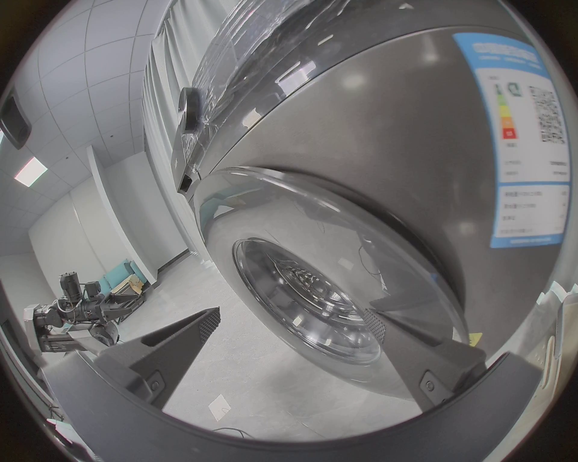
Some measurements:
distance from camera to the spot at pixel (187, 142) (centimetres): 18.1
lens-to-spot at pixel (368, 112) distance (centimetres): 5.9
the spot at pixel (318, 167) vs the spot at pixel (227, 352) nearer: spot at pixel (318, 167)
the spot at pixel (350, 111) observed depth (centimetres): 6.4
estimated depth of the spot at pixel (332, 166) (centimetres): 8.7
